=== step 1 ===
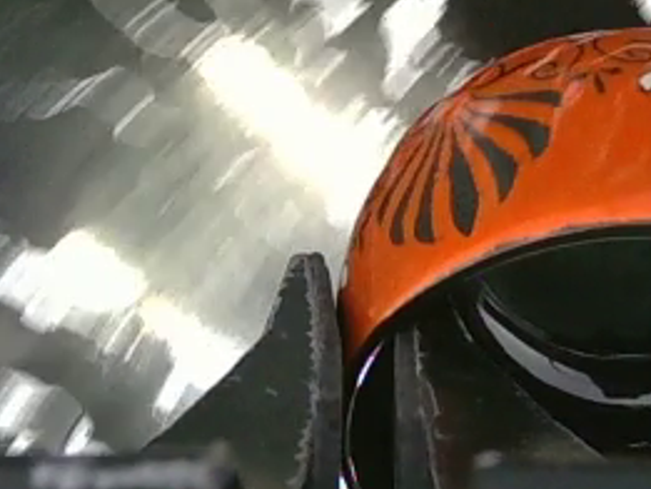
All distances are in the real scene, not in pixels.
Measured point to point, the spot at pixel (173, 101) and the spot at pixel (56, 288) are 6 cm apart.
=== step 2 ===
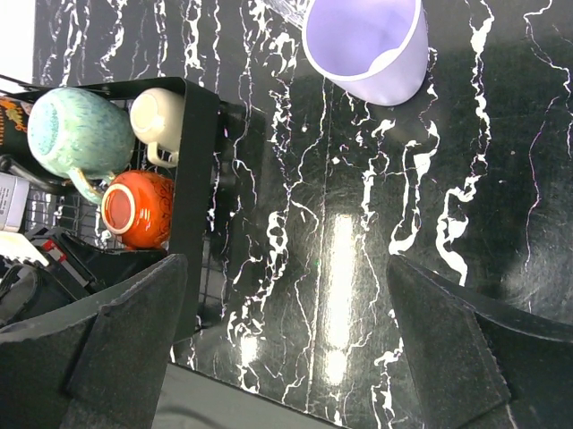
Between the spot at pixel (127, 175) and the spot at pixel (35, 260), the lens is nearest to the spot at pixel (35, 260).
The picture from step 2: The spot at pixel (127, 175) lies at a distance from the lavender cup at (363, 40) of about 25 cm.
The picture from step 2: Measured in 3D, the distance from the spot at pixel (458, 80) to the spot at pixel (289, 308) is 26 cm.
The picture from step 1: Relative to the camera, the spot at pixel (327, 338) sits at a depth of 11 cm.
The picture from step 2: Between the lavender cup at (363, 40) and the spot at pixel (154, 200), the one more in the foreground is the lavender cup at (363, 40).
